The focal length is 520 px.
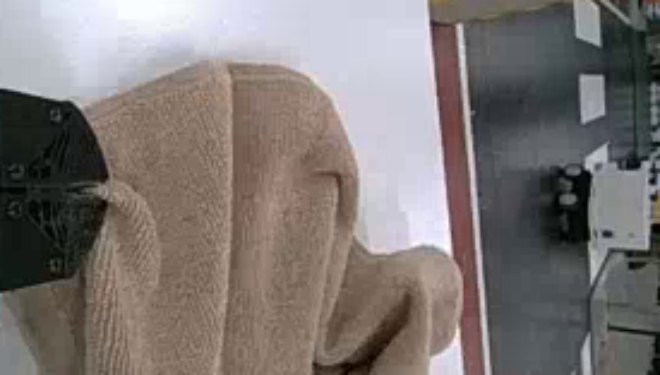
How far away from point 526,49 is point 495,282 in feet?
6.223

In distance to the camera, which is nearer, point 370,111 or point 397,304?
point 397,304

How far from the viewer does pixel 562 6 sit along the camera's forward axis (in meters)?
5.387

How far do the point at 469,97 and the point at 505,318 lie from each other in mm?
1480

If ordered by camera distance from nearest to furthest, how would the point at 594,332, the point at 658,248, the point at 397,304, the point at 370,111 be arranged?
1. the point at 397,304
2. the point at 370,111
3. the point at 594,332
4. the point at 658,248

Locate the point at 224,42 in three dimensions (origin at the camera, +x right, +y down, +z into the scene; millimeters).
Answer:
(-58, -79, 279)

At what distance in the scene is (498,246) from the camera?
3.421 meters

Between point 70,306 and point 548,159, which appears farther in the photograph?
point 548,159

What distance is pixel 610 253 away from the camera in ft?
23.452

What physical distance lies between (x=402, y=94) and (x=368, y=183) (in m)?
0.100

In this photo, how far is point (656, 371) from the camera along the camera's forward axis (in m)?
9.338

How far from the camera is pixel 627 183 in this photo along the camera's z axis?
14.735ft

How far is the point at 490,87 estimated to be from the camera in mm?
3392

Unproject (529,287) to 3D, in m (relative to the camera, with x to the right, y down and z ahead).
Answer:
(1.480, 0.747, 4.032)

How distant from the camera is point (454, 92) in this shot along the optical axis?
284.7 centimetres

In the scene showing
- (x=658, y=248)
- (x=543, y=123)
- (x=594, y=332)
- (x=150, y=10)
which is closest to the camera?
(x=150, y=10)

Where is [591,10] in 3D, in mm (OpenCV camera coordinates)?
(3249, -2208, 6792)

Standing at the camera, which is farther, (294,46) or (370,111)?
(370,111)

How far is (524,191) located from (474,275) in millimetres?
1256

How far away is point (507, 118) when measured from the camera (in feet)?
12.135

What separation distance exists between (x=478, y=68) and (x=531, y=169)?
1.297m

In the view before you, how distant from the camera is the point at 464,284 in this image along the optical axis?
2.892 metres

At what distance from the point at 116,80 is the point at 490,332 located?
336.6 cm
